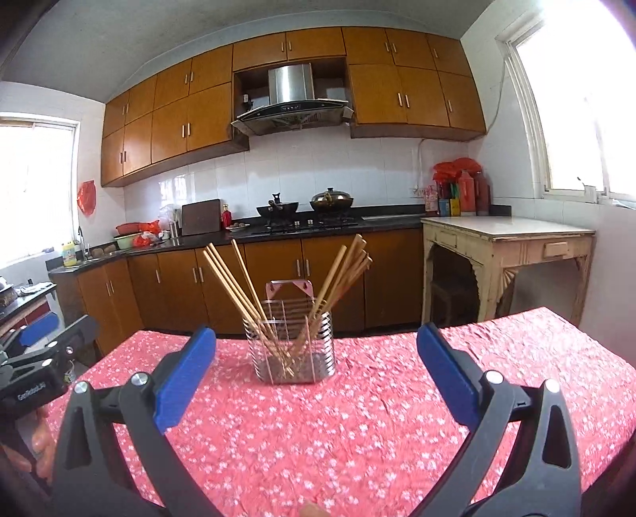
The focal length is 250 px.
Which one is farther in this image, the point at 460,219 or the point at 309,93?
the point at 309,93

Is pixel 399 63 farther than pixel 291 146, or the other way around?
pixel 291 146

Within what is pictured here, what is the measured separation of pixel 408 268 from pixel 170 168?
2.18m

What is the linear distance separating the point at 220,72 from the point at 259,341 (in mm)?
2010

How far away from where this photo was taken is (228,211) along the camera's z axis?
1934mm

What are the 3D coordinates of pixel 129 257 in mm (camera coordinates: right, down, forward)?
(-1526, -15, 1558)

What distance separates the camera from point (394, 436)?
0.25m

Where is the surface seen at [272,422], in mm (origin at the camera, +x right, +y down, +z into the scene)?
(-65, 234, 291)

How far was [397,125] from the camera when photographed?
147.1 cm

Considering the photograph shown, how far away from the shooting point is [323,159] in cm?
187.0

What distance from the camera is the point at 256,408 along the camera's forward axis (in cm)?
32.1

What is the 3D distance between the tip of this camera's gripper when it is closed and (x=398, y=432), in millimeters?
252

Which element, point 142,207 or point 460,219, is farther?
point 142,207

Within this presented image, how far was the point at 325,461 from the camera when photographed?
222 millimetres

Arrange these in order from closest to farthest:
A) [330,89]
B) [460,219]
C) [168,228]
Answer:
[460,219]
[330,89]
[168,228]

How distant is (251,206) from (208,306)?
89.7 centimetres

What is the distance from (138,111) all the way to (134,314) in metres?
1.82

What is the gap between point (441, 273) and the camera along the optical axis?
4.509ft

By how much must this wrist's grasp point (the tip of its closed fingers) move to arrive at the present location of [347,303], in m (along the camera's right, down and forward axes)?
(0.191, 0.245, 1.416)

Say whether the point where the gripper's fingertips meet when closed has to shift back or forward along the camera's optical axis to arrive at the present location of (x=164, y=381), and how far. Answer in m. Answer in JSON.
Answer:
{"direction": "back", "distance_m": 0.065}

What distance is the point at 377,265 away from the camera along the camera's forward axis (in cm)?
147.7

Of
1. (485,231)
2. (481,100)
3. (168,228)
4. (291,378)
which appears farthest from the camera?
(168,228)

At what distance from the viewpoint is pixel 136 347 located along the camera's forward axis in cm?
46.5

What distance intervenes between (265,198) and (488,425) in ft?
6.73

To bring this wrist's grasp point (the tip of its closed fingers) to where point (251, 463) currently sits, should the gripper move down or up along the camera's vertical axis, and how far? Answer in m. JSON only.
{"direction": "down", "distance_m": 0.216}

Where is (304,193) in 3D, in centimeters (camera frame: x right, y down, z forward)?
(-10.1, -54.1, 193.6)

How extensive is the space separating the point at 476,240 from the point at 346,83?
1.55 metres
